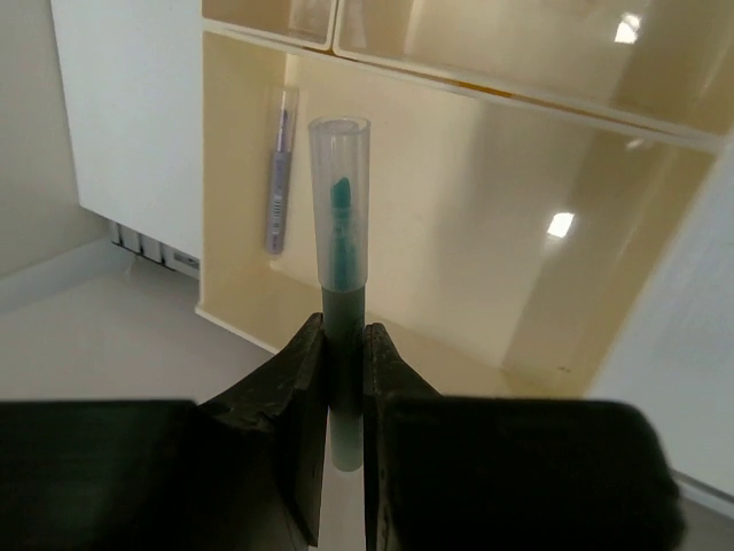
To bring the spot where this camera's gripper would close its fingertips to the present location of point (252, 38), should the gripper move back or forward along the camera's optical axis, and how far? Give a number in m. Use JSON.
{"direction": "forward", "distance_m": 0.052}

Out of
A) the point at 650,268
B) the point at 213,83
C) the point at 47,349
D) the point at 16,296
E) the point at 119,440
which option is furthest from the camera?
the point at 16,296

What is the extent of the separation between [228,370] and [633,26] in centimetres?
32.6

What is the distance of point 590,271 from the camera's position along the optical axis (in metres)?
0.241

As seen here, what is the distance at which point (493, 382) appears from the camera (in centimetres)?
27.0

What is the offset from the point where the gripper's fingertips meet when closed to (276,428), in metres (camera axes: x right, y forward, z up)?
(-0.006, -0.089, -0.003)

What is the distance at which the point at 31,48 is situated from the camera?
1.161ft

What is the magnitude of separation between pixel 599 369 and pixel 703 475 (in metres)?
0.137

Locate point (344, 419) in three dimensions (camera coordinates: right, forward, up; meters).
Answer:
(-0.007, 0.131, -0.041)

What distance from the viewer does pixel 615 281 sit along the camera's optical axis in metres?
0.233

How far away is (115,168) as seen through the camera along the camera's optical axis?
0.388m

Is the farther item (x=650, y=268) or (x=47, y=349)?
(x=47, y=349)

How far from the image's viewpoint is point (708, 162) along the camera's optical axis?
15.0 cm

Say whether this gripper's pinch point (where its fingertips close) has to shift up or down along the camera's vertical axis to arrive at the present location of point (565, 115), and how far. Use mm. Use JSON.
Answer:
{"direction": "up", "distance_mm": 75}

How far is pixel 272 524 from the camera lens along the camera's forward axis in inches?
2.66

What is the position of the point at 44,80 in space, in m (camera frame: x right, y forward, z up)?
(-0.268, 0.369, 0.165)

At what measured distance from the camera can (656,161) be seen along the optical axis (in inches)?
8.25

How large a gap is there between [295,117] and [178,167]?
125mm

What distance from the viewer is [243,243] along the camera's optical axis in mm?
303

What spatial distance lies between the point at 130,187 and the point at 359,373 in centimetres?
34.9

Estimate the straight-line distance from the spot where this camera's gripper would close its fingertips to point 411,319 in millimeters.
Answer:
158

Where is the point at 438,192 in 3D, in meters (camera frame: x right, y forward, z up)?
(0.042, 0.263, 0.051)

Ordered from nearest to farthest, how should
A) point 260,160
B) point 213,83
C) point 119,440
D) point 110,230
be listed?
1. point 119,440
2. point 213,83
3. point 260,160
4. point 110,230

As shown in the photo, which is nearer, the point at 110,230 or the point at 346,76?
the point at 346,76

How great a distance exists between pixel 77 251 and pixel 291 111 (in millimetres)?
302

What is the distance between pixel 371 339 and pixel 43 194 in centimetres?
41.2

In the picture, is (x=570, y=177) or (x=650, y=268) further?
(x=570, y=177)
